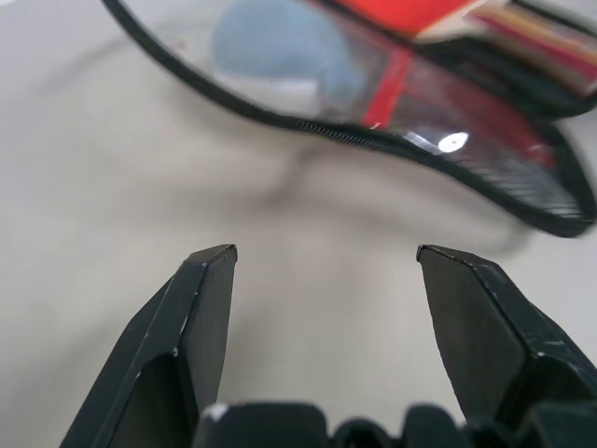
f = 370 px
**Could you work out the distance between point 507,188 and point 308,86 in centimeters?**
10.5

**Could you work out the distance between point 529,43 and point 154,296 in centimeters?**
27.0

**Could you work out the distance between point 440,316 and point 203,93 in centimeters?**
10.6

